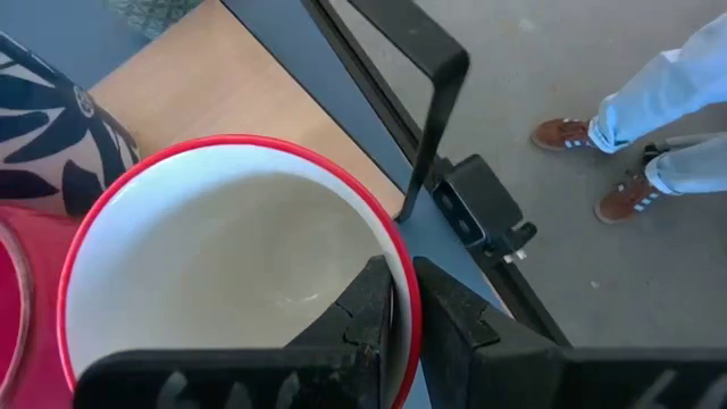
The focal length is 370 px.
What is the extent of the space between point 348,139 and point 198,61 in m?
0.115

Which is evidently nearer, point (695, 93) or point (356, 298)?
point (356, 298)

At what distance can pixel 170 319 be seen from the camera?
0.118 meters

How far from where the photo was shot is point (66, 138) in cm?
16.4

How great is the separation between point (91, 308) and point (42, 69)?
12.5 cm

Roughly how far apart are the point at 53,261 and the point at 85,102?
0.100 m

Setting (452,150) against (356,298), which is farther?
(452,150)

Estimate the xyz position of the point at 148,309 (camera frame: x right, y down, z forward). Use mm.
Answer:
(-68, 32, 114)

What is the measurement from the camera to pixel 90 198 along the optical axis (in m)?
0.188

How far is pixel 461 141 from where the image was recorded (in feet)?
3.439

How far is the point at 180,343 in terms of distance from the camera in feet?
0.383

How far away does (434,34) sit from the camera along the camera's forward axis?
81mm

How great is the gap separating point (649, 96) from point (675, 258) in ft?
1.448

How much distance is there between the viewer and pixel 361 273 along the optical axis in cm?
9.3

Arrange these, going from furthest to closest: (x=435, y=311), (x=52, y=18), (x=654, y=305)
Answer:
1. (x=654, y=305)
2. (x=52, y=18)
3. (x=435, y=311)

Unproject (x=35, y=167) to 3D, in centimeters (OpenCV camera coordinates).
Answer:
(-14.2, -1.7, 15.6)

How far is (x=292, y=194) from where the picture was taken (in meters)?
0.123
